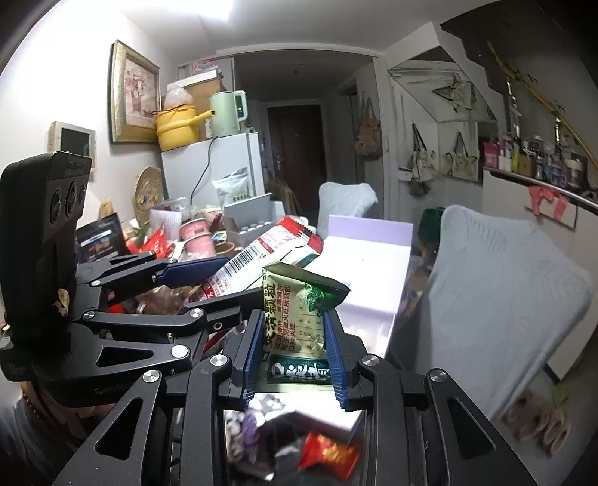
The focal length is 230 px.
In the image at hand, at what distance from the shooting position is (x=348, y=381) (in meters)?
0.069

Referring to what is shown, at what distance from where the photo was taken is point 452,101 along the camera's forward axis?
1.525m

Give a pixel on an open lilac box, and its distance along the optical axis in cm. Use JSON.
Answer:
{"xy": [368, 262], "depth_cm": 48.7}

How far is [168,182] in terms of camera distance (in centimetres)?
101.2

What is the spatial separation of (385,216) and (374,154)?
62.8cm

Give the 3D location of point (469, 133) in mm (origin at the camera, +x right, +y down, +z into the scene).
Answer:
(1862, -1292, 1660)

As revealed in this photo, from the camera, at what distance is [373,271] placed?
458 mm

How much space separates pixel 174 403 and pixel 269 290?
7.6 centimetres

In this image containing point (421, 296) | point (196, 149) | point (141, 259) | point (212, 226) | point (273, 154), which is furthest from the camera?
point (273, 154)

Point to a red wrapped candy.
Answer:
(329, 454)

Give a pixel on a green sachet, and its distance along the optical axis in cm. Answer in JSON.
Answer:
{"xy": [299, 318], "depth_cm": 11.5}

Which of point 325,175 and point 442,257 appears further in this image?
point 325,175

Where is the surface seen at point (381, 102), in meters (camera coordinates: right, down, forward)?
(0.735, -1.297, 1.545)

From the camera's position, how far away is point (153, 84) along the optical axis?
80.1 centimetres

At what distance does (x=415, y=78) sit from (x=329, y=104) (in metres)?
1.963

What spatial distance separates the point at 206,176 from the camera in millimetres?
1028

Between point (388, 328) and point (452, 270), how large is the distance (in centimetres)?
26.4

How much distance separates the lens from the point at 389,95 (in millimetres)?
1504

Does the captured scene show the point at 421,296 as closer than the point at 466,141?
Yes

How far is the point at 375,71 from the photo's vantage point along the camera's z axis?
55.84 inches
